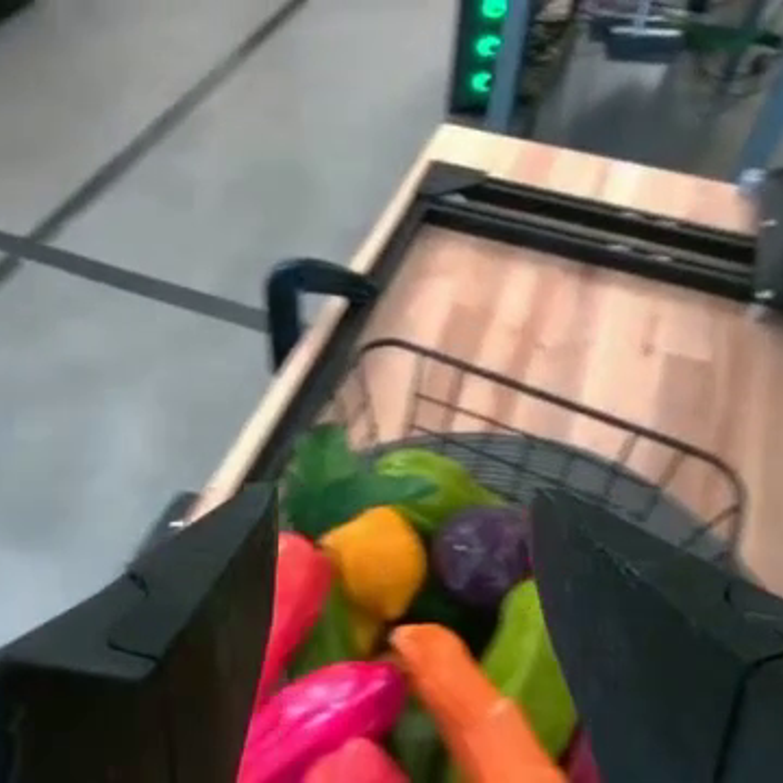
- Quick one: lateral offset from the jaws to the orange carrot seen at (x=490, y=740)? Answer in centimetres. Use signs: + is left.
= -4.1
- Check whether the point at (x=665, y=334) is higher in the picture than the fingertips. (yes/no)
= Yes
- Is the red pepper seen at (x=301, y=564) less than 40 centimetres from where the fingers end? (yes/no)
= Yes
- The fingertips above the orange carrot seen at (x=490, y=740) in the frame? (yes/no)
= Yes
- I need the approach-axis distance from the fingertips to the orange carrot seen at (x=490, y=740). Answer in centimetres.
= 10.6
